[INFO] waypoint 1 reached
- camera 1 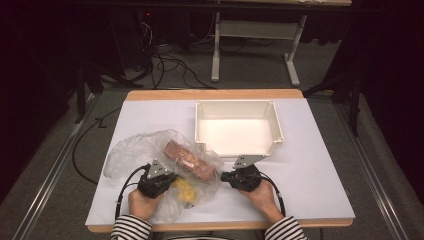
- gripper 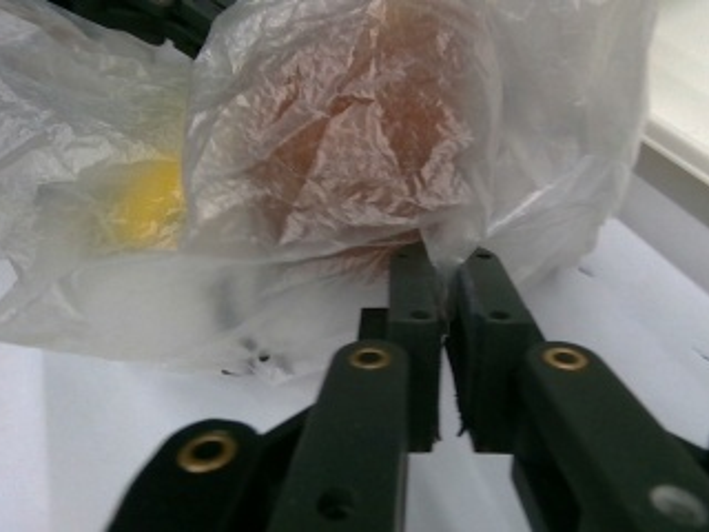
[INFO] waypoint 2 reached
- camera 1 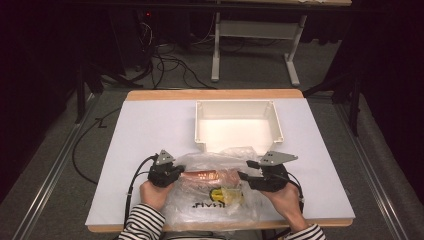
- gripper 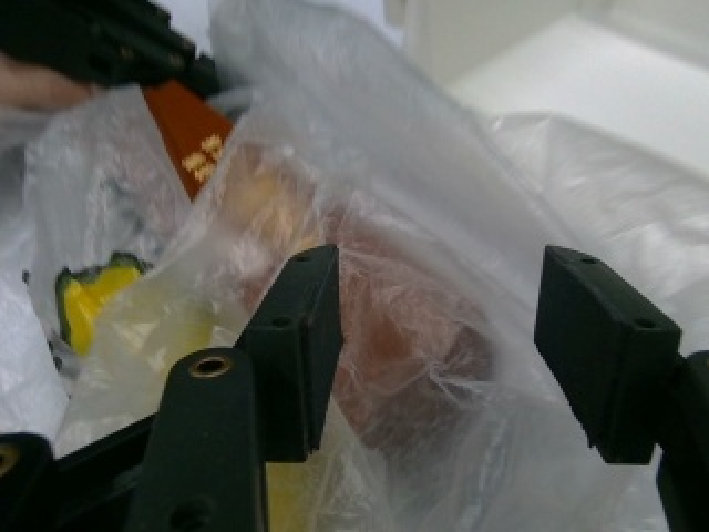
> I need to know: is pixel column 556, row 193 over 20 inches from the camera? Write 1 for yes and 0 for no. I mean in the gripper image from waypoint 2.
0
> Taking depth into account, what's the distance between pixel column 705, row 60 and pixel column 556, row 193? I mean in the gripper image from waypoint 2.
5.7 inches.
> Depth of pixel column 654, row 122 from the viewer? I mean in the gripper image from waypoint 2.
9.8 inches.
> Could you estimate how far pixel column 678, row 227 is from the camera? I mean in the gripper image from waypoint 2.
8.2 inches.
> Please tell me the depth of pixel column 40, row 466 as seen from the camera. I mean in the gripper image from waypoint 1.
5.3 inches.
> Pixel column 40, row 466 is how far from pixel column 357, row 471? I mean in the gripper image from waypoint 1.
4.8 inches.
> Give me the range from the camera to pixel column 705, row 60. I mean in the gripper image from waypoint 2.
10.5 inches.
